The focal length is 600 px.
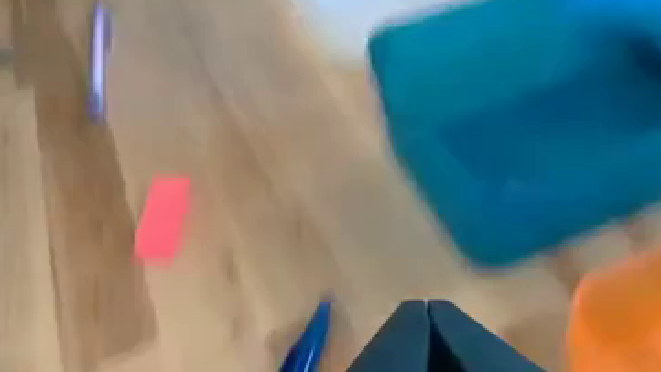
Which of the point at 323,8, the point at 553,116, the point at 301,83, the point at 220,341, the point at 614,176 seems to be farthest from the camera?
the point at 323,8

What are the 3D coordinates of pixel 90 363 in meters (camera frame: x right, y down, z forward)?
(-0.106, 0.079, 0.268)

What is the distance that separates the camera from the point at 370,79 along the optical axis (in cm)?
37.7

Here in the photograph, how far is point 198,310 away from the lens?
279mm

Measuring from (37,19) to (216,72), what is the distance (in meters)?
0.173

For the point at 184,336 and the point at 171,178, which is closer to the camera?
the point at 184,336

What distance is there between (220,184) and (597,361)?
0.210 meters

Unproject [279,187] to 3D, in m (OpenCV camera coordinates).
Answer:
(-0.027, 0.001, 0.325)

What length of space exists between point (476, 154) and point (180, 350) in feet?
0.599

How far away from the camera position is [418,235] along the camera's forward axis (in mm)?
293

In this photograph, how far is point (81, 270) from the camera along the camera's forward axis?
0.304 m

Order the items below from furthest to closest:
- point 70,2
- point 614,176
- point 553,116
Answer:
point 70,2
point 553,116
point 614,176

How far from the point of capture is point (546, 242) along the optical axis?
271 millimetres

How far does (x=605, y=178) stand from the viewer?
0.796 feet

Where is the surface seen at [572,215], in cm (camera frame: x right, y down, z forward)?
(10.9, 1.3, 25.9)

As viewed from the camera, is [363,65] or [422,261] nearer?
[422,261]

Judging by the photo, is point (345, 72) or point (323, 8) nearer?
point (345, 72)

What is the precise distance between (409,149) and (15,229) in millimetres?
214

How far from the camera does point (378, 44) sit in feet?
0.991

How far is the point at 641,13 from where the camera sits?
1.118 ft

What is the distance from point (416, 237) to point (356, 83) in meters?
0.127

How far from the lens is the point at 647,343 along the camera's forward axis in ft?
0.784

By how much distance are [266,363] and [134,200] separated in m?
0.129
